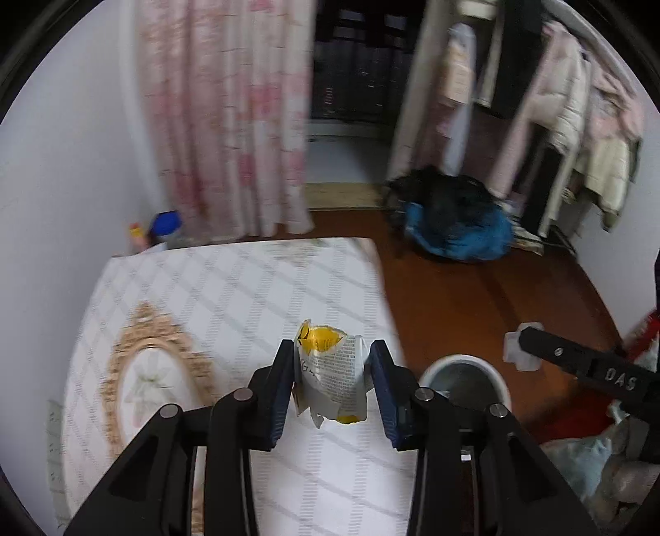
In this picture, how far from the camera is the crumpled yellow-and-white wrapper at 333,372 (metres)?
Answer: approximately 0.103 metres
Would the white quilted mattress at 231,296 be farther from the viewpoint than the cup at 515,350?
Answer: yes
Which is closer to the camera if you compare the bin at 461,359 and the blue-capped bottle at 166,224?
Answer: the bin
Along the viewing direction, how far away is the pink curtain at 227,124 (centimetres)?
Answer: approximately 71.4 centimetres
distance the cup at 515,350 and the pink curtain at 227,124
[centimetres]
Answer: approximately 97.0 centimetres
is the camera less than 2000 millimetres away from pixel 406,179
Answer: yes
